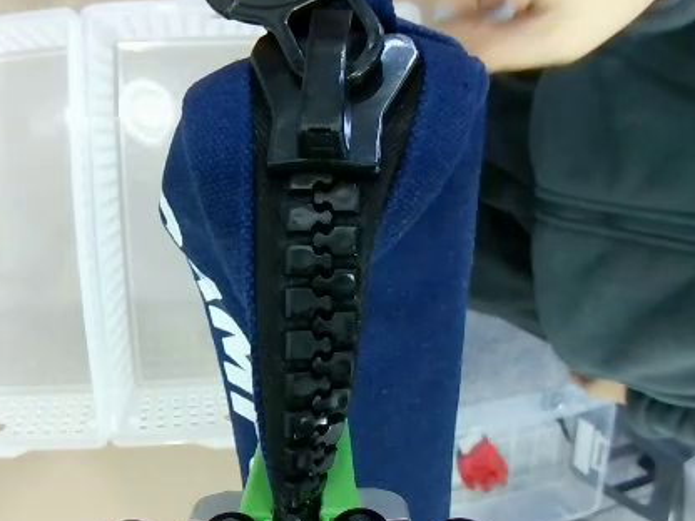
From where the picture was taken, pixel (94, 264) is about 36cm away.
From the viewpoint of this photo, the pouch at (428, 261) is 13cm away.
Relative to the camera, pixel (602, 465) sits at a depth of 158cm.
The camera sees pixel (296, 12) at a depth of 11cm.
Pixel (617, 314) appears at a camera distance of 41cm.
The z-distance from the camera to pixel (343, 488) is 11cm.
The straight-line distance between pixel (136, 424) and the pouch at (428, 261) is 33cm.
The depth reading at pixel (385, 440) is 14cm.
